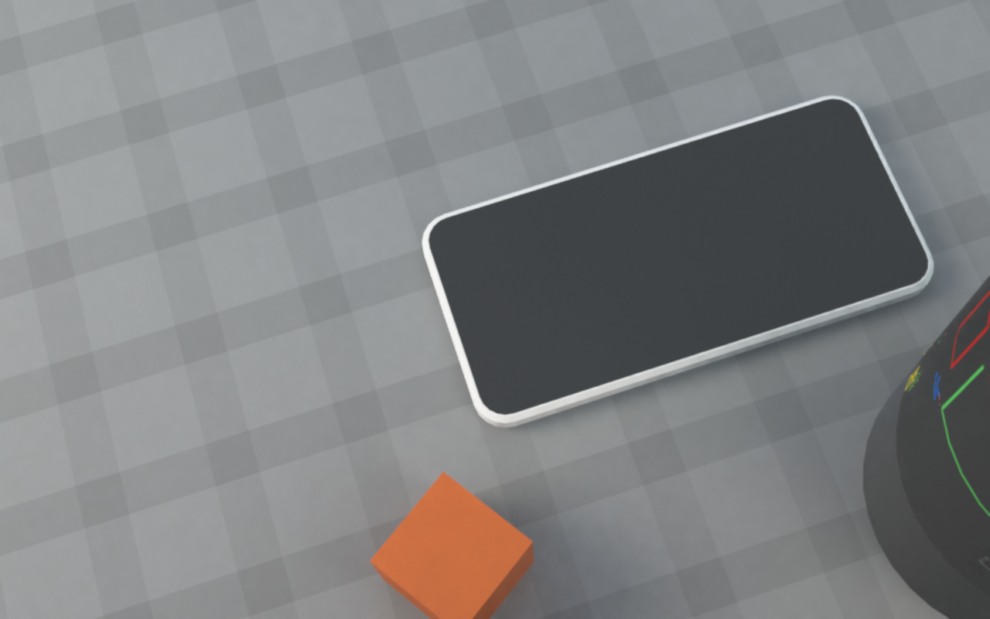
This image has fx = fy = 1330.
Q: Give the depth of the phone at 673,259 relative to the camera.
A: 407mm
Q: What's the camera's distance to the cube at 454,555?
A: 355mm
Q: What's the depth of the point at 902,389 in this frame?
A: 364mm
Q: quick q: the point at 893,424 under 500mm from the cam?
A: yes
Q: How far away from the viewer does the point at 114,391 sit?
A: 407mm
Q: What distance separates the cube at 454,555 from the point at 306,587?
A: 55mm
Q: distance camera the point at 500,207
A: 415mm
